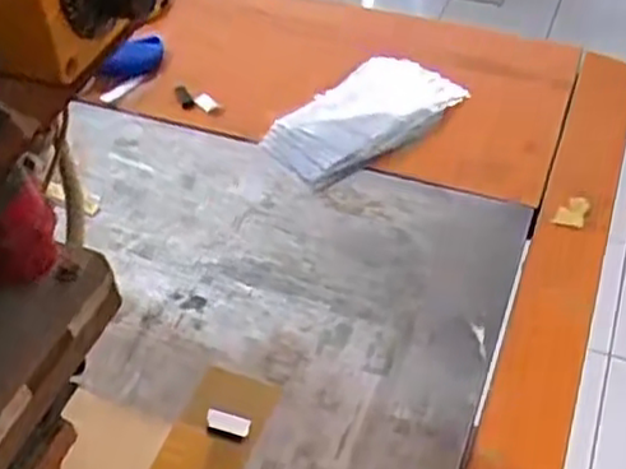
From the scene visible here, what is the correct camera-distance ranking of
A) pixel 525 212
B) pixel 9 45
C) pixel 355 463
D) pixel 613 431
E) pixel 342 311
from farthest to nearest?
pixel 613 431
pixel 525 212
pixel 342 311
pixel 355 463
pixel 9 45

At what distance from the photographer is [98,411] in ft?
1.57

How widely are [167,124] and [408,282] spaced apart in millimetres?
256

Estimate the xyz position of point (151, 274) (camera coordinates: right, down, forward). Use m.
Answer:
(-0.108, 0.027, 0.546)

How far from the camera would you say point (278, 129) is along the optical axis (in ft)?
2.10

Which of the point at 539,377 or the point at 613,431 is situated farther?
the point at 613,431

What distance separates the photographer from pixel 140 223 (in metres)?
0.58

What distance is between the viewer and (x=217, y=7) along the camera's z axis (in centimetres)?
90.1

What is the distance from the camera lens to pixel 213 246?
1.847 ft

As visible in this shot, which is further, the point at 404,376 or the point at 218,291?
the point at 218,291

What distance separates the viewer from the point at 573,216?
0.58 m

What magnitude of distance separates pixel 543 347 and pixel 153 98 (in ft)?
1.25

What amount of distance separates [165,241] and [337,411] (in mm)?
183

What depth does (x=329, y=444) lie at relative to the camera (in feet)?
1.49

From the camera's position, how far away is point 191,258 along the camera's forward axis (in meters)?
0.56

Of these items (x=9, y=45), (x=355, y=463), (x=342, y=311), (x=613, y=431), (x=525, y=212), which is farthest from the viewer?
(x=613, y=431)

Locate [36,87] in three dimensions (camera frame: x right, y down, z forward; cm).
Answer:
(-11.2, -6.0, 33.4)

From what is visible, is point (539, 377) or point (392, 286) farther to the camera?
point (392, 286)

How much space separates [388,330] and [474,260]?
0.08 meters

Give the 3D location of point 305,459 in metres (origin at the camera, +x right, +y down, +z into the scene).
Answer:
(-0.004, 0.124, 0.446)

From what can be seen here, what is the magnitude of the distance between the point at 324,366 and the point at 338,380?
0.52 inches

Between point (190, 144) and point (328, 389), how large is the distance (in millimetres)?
259

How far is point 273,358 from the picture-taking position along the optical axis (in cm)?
49.2
